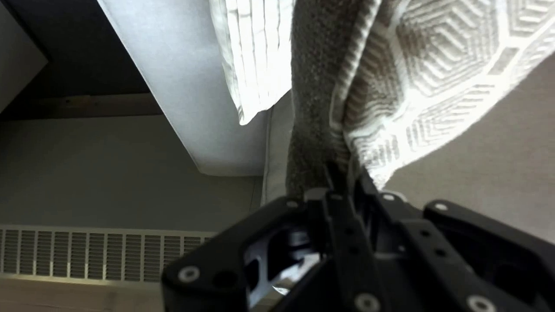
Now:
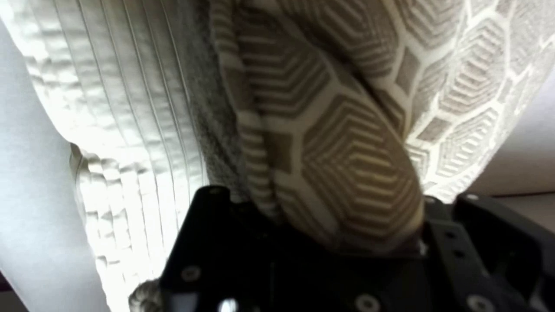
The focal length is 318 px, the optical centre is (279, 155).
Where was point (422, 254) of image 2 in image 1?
on the gripper
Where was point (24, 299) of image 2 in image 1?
[150, 87]
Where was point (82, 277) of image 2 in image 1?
[191, 69]
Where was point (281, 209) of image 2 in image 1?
on the gripper
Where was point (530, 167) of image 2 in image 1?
out of view
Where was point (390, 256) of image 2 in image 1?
on the gripper
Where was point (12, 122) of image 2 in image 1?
out of view
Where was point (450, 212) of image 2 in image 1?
on the gripper
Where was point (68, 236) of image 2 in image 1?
[176, 19]
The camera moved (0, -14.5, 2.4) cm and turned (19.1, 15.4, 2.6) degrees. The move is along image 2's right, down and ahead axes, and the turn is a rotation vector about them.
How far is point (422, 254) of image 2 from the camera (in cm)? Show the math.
Match in image 1: it moves with the camera, so can't triangulate
Depth ~ 9.0 cm
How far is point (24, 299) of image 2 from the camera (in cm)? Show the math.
Match in image 1: (150, 87)
Lens distortion: small
Without the rotation = (150, 87) rotated by (-19.1, -15.4, -2.6) degrees = (36, 202)
Shift in y = 202 - 299 = -97 px
Pixels from centre = 202 - 155 = 47 px
Depth = (focal length * move down - pixels from centre * move ahead) / shift = (318 * (-14.5) - 47 * 2.4) / (-97) = (-4611 - 112.8) / (-97) = -4723.8 / (-97) = 48.7 cm
